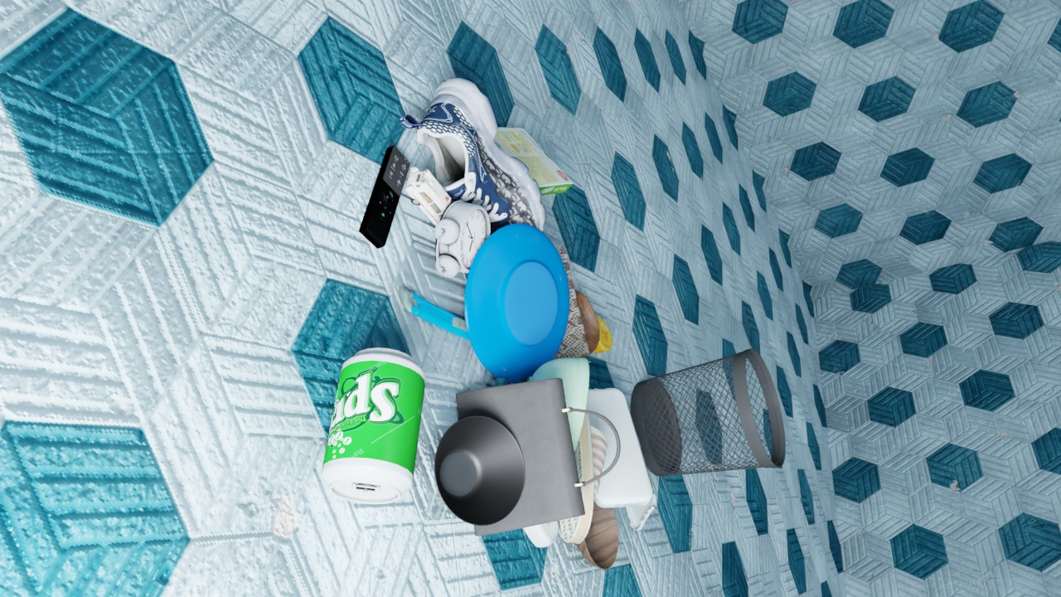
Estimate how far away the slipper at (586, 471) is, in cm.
109.3
